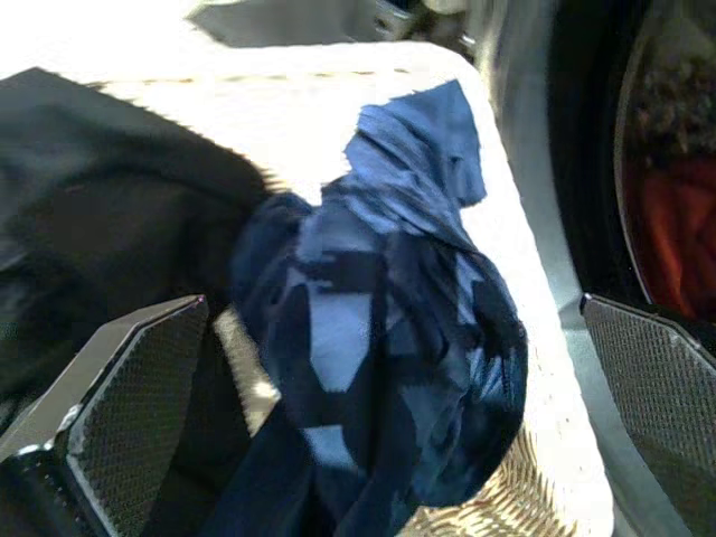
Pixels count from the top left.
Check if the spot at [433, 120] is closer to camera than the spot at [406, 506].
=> No.
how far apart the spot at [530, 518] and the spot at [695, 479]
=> 20.8 cm.
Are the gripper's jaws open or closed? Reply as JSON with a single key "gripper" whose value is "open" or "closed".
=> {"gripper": "open"}
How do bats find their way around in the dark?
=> Many bats make high-pitched calls and listen for the echoes that bounce back.
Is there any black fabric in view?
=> Yes, on the left.
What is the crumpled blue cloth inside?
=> The crumpled blue cloth is in a cream woven basket.
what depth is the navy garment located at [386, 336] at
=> 22.8 cm.
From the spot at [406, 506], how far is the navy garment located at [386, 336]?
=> 8.6 cm.
